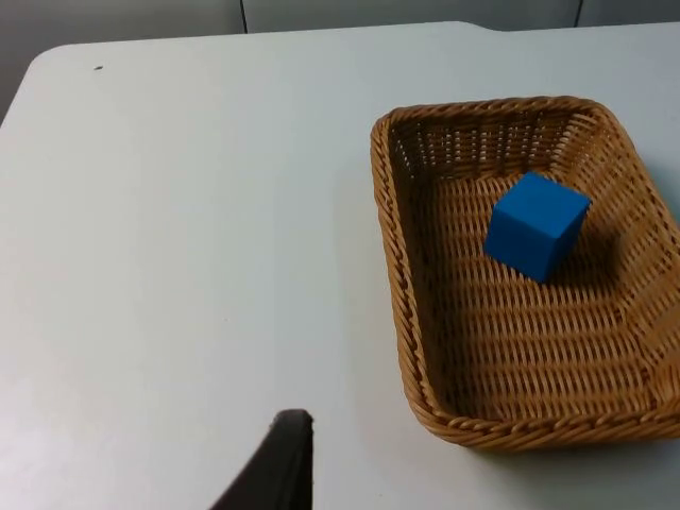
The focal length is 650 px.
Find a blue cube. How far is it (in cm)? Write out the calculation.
Position in the image: (534, 225)
Edges: (512, 267), (554, 183)
Size in pixels = √((554 - 512)² + (267 - 183)²) = 94 px
Real size ≈ 6.8 cm
Depth = focal length · real size / size in pixels = 650 · 6.8 / 94 = 47.0 cm
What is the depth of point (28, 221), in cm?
57.1
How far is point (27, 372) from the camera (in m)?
0.471
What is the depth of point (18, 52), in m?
0.823
